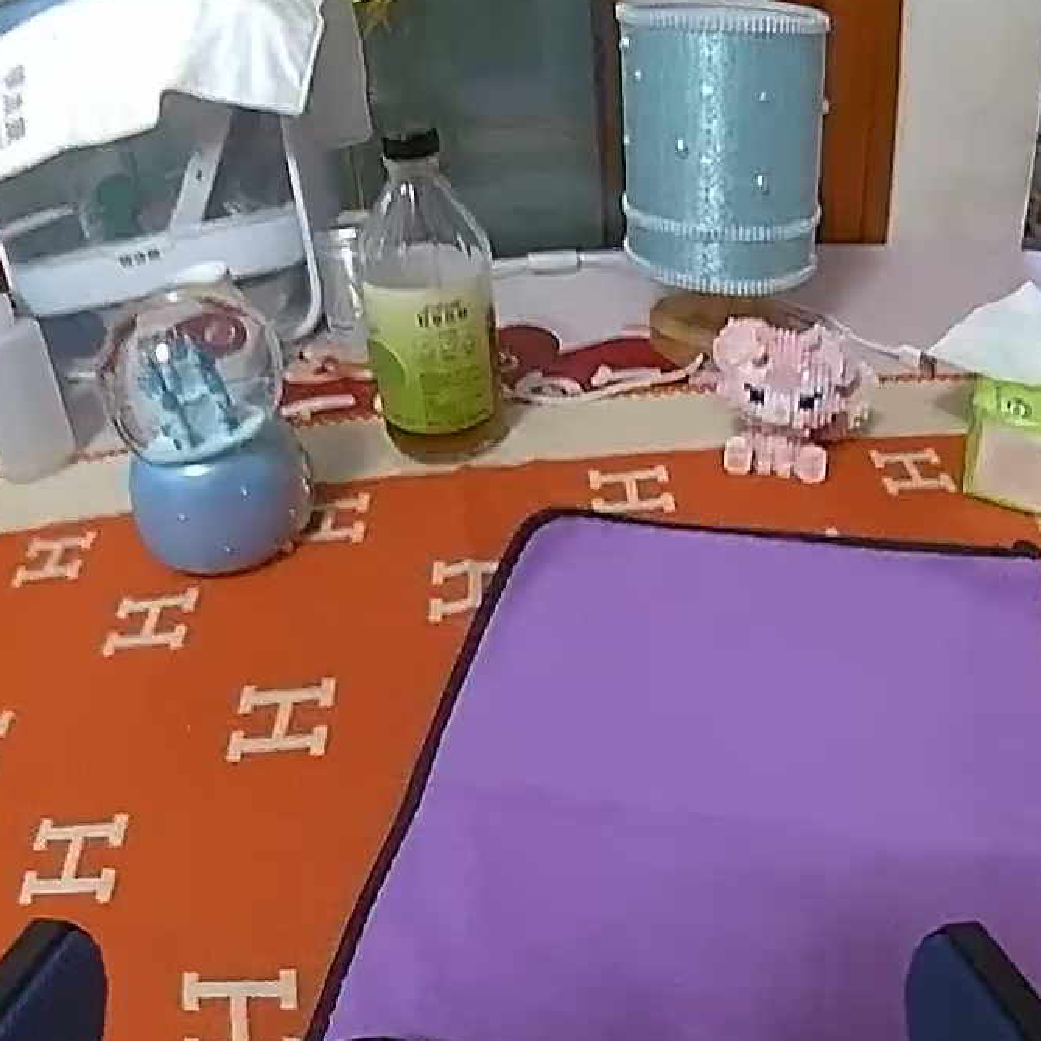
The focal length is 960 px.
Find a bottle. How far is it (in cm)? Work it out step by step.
Position in the image: (436, 307)
Endpoints: (356, 291), (492, 284)
Apparent size = √((492 - 356)² + (291 - 284)²) = 136 px
Actual size ≈ 7.4 cm
Depth = focal length × actual size / apparent size = 960 × 7.4 / 136 = 52.2 cm
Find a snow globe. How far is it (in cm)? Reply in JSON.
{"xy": [215, 447], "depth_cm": 46.6}
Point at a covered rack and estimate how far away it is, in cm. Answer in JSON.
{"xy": [161, 136], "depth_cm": 57.9}
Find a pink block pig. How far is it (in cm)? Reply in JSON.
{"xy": [778, 392], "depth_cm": 50.2}
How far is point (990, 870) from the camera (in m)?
0.337
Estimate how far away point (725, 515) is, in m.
0.509
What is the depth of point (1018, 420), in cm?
46.3
